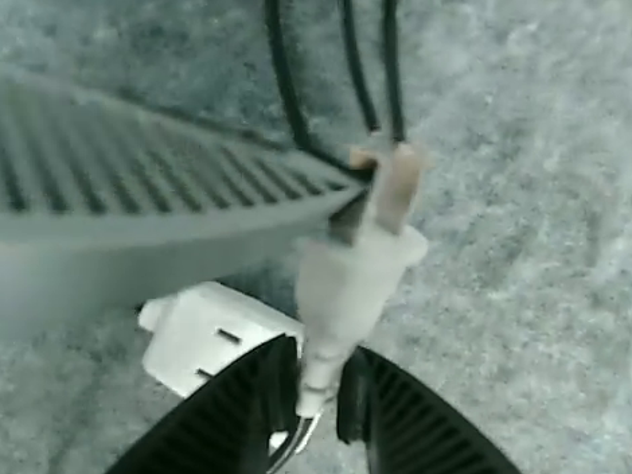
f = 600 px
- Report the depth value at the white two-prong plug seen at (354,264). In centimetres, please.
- 9.9 cm
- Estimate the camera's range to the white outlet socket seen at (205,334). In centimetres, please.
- 16.1 cm
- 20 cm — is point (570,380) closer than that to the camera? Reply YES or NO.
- YES
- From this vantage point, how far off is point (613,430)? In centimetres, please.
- 17.1 cm
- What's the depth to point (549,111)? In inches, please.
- 6.7 in
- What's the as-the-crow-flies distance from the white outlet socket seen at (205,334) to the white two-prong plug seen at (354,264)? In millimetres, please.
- 75 mm
